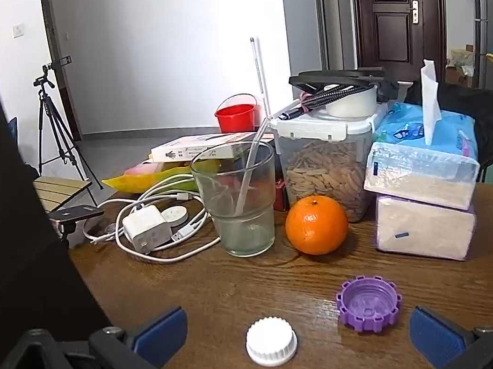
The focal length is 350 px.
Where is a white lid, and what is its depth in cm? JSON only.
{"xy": [315, 125], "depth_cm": 35.7}
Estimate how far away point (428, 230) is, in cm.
33.5
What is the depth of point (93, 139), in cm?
360.1
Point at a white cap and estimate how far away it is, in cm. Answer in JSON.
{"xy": [271, 338], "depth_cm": 27.1}
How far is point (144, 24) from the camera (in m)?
2.608
